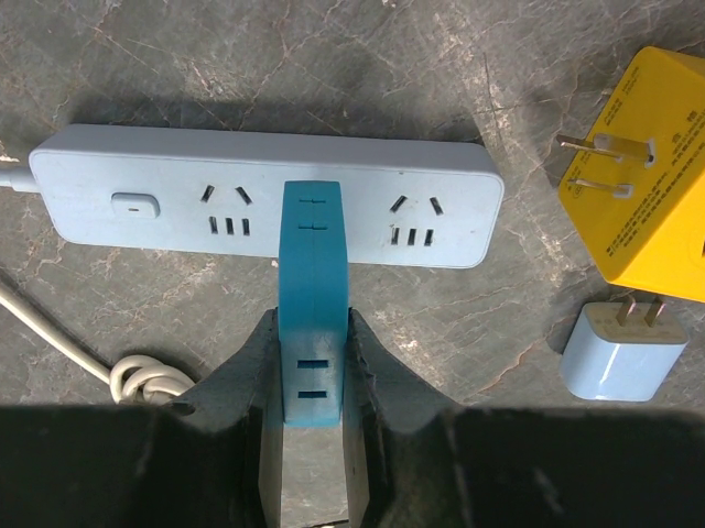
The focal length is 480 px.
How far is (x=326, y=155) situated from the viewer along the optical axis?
0.169m

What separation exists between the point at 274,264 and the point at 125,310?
0.094 m

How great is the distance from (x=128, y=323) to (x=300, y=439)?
0.145 metres

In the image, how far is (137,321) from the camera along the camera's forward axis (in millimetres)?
259

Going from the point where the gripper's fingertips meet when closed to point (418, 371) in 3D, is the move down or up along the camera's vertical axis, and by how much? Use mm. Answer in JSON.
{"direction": "down", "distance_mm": 45}

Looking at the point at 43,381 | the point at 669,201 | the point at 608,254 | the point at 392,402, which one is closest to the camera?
the point at 392,402

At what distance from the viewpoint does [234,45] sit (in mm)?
165

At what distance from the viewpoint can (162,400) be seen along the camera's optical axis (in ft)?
0.877

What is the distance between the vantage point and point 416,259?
0.190 metres

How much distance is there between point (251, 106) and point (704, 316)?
0.774 ft

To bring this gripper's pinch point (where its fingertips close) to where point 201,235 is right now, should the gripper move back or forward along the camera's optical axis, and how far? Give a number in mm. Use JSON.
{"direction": "forward", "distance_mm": 36}

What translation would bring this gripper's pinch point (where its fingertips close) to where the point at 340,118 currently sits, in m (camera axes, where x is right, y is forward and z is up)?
(0.007, 0.033, 0.073)

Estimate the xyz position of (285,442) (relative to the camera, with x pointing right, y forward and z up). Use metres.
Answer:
(-0.047, 0.334, -0.127)

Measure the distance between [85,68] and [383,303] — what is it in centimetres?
16.5

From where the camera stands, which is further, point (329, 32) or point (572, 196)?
point (572, 196)

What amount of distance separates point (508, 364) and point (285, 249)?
195 millimetres

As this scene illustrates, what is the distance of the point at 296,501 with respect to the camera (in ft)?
1.286

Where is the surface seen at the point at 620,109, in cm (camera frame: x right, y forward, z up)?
(9.1, 16.7, 5.3)

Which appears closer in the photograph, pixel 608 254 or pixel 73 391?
pixel 608 254

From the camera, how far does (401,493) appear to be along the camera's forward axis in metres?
0.052

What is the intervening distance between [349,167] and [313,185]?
0.029m

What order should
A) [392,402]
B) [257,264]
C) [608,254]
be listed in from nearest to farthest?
[392,402] < [608,254] < [257,264]

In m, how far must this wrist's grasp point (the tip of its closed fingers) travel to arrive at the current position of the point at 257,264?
0.089

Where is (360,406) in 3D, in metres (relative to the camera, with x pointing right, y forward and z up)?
(0.001, 0.079, -0.024)

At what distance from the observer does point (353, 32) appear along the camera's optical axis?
163 millimetres

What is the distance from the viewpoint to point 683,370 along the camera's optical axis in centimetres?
26.9
